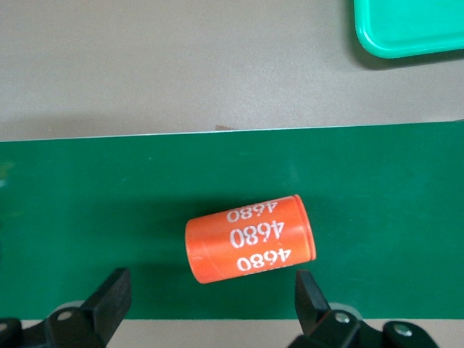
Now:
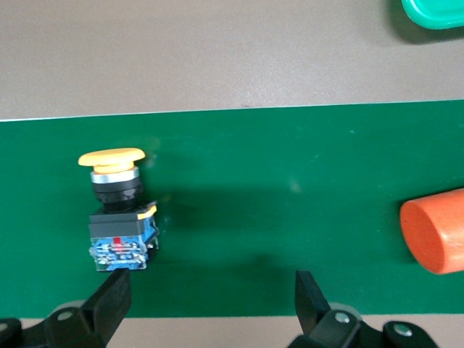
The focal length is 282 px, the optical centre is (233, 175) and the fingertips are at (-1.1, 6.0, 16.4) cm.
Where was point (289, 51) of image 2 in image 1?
[259, 76]
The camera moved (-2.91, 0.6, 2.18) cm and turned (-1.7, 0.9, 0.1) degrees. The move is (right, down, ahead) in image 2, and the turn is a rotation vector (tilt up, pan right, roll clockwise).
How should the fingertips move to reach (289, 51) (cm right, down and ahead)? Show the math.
Same point in image 1: (259, 76)
Lens distortion: small
Corrected for the turn = (259, 76) rotated by (1.7, -0.9, -0.1) degrees = (255, 67)
Shift in x = 255 - 289 = -34 px
Pixels from centre = 255 - 233 = 22 px
Depth = (focal length × move right - pixels from centre × move ahead) / shift = (282 × (-2.91) - 22 × 2.18) / (-34) = (-820.62 - 47.96) / (-34) = -868.58 / (-34) = 25.5 cm
Right of the camera = (x - centre x) × depth / focal length = (289 - 233) × 25.5 / 282 = 5.1 cm
Down from the camera = (y - centre y) × depth / focal length = (51 - 175) × 25.5 / 282 = -11.2 cm
From the fingertips = (right, down, depth) - fingertips = (5.1, -11.2, 25.5) - (-1.1, 6.0, 16.4) = (6.2, -17.2, 9.1) cm
If I closed now, would that point be between the fingertips? no
